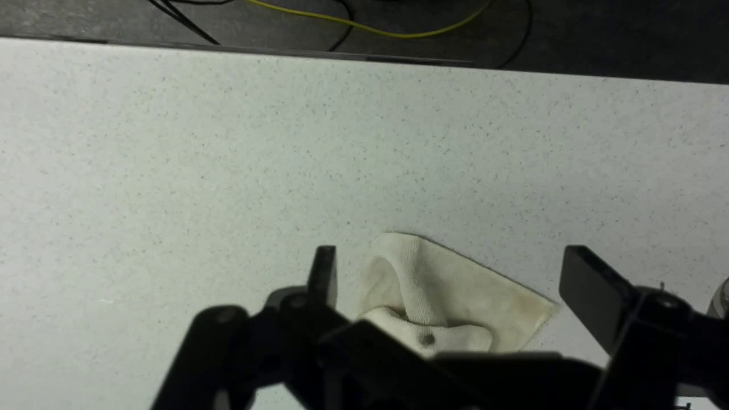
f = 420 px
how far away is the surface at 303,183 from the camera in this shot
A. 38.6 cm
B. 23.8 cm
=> A.
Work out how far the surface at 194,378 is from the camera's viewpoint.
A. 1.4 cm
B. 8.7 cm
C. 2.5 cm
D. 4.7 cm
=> B.
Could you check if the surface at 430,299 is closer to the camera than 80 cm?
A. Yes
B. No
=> A.
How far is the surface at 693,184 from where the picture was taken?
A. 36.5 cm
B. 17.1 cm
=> A.
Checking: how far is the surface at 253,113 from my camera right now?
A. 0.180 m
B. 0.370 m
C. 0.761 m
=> B.
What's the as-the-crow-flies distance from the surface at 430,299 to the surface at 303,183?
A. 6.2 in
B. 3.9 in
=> A.
